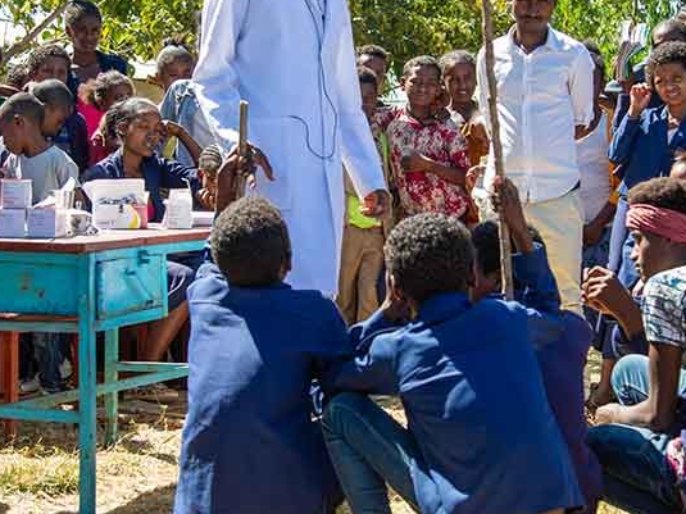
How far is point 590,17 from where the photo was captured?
28.0m

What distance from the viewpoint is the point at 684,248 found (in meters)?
3.97

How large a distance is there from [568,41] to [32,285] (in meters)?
3.08

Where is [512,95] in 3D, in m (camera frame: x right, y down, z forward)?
(0.83, -0.79, 6.37)

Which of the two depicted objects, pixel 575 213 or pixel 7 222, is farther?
pixel 575 213

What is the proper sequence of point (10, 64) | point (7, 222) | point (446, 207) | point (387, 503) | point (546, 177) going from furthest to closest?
point (10, 64) > point (446, 207) > point (546, 177) > point (7, 222) > point (387, 503)

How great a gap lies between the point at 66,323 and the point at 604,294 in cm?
180

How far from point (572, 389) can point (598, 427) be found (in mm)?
303

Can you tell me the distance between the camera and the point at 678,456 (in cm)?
393

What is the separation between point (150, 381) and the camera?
5.28m

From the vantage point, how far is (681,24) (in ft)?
23.0

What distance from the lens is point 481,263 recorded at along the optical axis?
13.0 feet

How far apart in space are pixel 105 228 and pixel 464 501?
2.22 m

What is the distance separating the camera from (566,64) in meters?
6.27

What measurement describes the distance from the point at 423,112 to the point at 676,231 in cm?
402

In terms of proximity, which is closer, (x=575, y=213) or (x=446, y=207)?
(x=575, y=213)

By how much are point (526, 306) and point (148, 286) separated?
164 cm

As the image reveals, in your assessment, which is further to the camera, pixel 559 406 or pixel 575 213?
pixel 575 213

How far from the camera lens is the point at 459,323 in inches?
135

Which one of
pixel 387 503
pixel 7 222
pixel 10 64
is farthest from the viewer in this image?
pixel 10 64

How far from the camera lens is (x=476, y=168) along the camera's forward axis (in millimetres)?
6474

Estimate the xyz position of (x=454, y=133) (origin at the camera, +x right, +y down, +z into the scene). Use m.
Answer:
(0.66, -0.73, 7.76)

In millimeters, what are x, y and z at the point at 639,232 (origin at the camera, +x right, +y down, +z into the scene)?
(912, -75, 4008)
